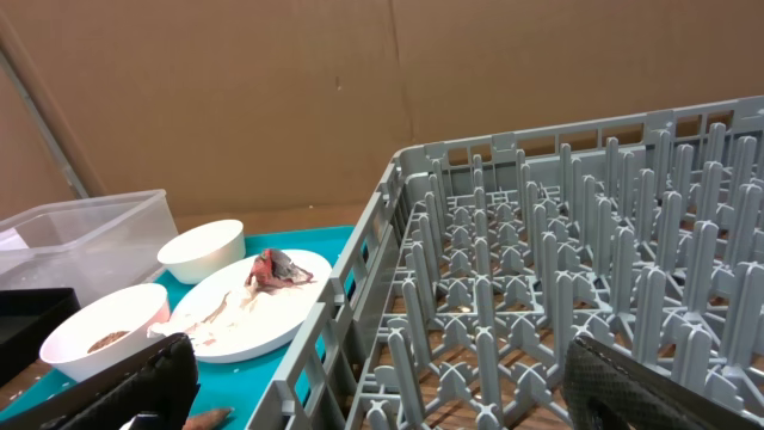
The teal tray at pixel (234, 382) lies ahead of the gripper tips, along the gripper axis, by 182 mm.
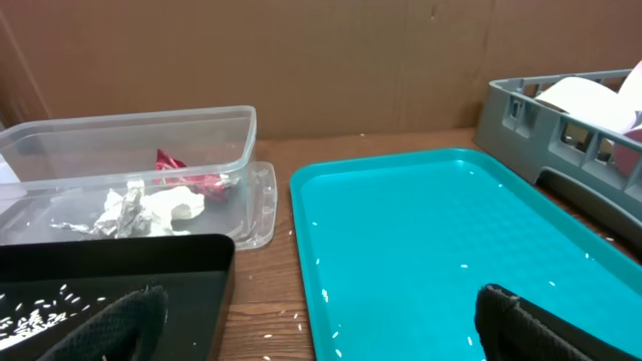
The red wrapper at pixel (208, 185) lies ahead of the gripper tips, along the gripper axis, by 206 mm.
